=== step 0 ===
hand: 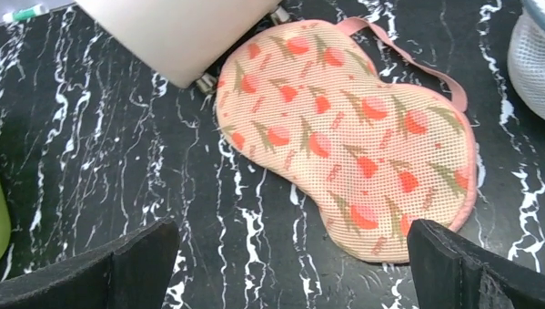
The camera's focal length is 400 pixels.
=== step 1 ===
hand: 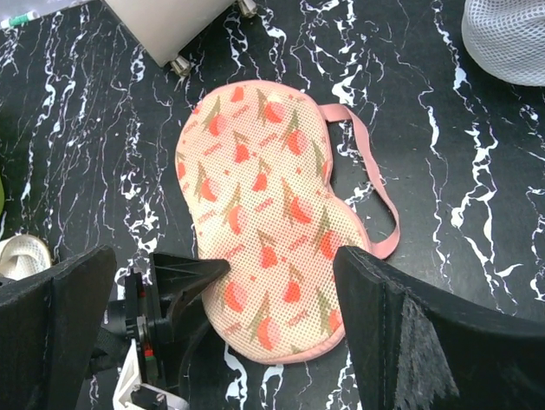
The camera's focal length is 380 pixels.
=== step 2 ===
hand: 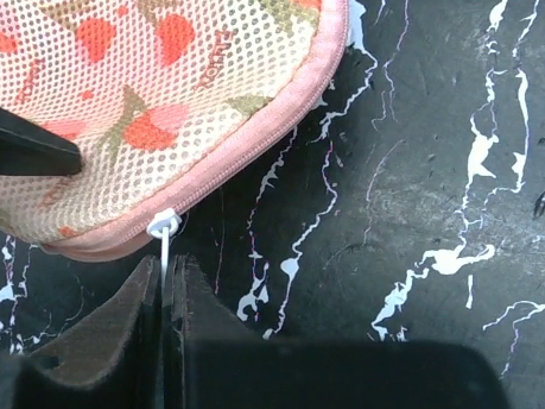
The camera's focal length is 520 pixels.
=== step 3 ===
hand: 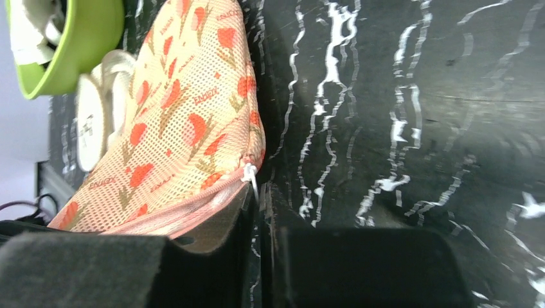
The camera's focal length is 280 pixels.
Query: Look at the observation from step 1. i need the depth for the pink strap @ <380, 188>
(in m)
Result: Around 0.413 meters
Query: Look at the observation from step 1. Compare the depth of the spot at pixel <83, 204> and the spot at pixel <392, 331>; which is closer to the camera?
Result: The spot at pixel <392, 331>
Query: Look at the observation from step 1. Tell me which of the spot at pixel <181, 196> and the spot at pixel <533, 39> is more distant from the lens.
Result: The spot at pixel <181, 196>
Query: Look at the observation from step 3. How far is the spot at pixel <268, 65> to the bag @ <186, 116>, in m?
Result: Around 0.091 meters
